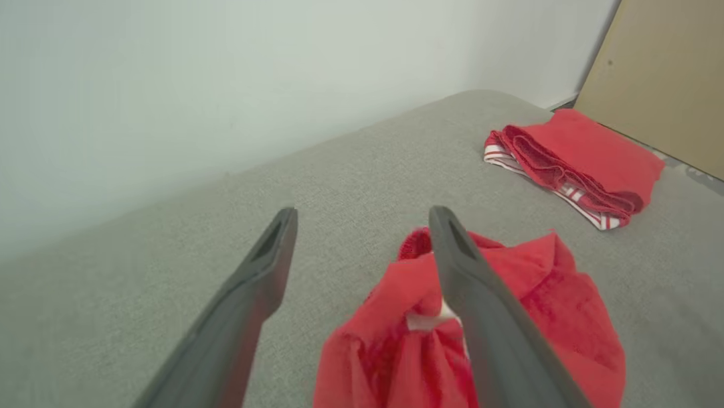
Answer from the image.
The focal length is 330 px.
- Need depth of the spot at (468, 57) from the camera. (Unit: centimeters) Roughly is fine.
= 77
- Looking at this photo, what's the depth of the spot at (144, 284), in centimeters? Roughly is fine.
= 26
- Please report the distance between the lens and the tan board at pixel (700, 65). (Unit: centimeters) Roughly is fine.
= 98
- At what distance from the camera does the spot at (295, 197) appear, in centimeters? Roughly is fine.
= 34
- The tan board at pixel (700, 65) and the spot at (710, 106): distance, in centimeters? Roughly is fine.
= 13
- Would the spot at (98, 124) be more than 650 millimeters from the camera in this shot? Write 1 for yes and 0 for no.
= 0
